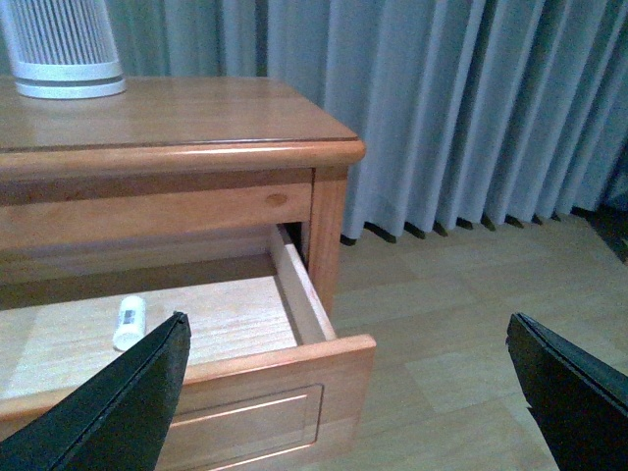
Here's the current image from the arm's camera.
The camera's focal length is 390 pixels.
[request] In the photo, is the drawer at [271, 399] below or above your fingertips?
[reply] below
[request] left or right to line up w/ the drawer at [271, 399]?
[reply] left
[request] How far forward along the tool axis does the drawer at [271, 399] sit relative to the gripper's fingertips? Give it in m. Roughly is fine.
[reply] 0.11 m
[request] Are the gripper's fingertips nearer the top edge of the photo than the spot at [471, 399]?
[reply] yes
